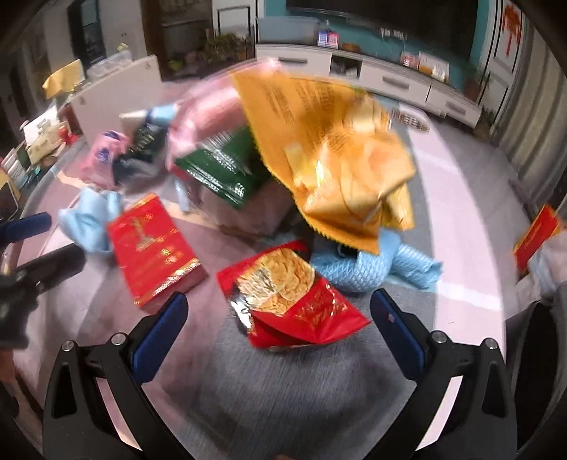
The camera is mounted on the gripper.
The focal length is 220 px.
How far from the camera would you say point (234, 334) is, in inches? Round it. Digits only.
5

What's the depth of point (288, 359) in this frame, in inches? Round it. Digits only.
5

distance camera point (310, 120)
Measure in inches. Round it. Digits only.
4

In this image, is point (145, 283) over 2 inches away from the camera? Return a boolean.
true

